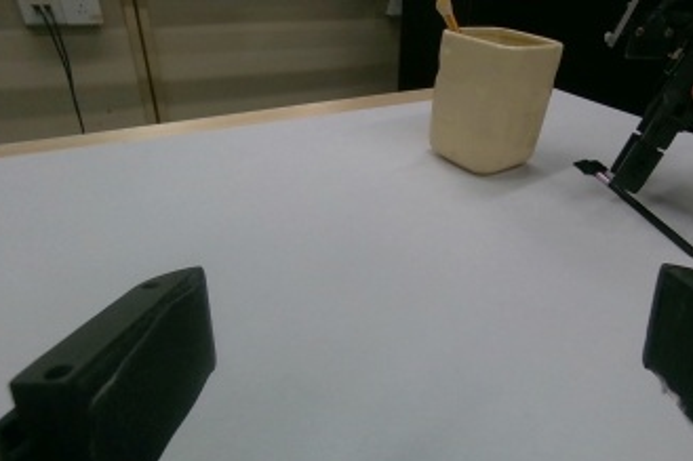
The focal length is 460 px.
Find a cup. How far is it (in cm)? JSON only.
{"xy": [500, 62], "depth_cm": 35.3}
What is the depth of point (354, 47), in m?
1.740
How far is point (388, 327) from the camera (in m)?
0.242
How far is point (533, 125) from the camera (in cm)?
40.5
